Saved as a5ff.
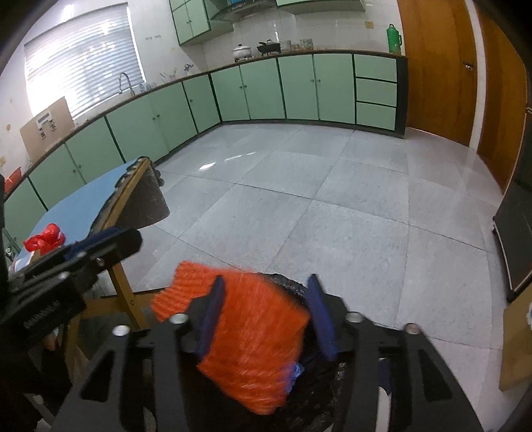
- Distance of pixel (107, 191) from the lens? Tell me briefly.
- Depth: 0.30 m.
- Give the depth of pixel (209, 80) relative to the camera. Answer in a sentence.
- Pixel (209, 80) sits about 1.92 m away.
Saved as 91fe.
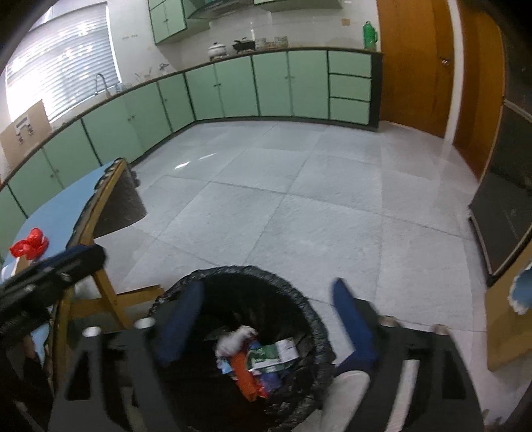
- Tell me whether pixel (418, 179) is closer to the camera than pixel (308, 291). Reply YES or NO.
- NO
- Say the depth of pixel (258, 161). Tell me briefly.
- Depth: 1.29 m.
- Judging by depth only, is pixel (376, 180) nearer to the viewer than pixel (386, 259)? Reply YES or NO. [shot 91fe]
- NO
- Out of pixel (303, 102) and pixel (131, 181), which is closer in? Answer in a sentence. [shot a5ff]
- Pixel (131, 181) is closer.
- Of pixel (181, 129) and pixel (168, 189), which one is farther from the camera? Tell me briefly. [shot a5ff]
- Looks like pixel (181, 129).
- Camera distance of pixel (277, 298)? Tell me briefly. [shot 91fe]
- Looks like 0.36 m.
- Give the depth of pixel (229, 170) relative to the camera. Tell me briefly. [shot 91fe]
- About 1.25 m from the camera.
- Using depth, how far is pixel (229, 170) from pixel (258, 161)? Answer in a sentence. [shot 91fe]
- I'd say 0.20 m.
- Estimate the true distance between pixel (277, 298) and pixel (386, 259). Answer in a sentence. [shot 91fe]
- It's about 0.53 m.
